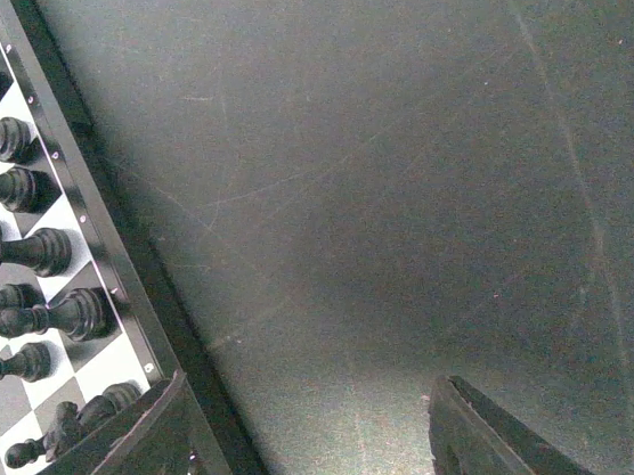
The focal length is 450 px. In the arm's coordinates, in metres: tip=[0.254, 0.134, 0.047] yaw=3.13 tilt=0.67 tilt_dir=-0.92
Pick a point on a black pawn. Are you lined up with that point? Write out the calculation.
Black pawn: pixel (30, 363)
Where the gripper would land if it went straight down: (370, 365)
Gap right in the image ≈ -0.130 m
Gap up in the image ≈ -0.008 m
Image right, in the arm's axes = (cos(yaw), sin(yaw)) = (cos(3.13), sin(3.13)) = (-1.000, 0.012)
Image up, in the arm's axes = (-sin(yaw), cos(yaw)) = (-0.012, -1.000)
Move = gap right * image right + gap up * image up = -0.130 * (-1.000, 0.012) + (-0.008) * (-0.012, -1.000) = (0.130, 0.006) m
New position = tip + move = (0.254, 0.134) + (0.130, 0.006) = (0.384, 0.140) m
Length of the move = sqrt(0.130^2 + 0.006^2) = 0.130 m
Lined up (within 0.02 m)? 0.130 >= 0.02, so no
